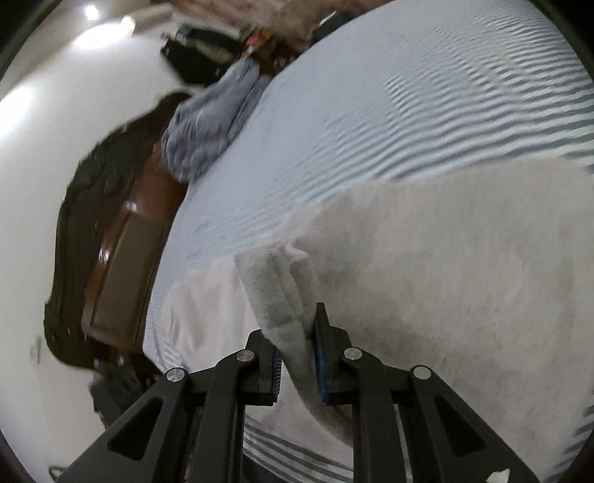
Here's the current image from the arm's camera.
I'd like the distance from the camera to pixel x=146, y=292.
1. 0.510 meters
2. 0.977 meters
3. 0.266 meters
2. 0.977 meters
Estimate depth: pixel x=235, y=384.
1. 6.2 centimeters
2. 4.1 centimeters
1. 6.2 centimeters
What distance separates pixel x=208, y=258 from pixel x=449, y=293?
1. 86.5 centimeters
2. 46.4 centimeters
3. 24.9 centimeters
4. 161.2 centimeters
2. 46.4 centimeters
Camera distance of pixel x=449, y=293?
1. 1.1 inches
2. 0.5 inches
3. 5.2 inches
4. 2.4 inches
3. 5.2 inches
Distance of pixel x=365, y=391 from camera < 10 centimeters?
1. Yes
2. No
1. Yes
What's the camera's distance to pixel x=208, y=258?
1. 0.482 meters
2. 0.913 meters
1. 0.482 meters
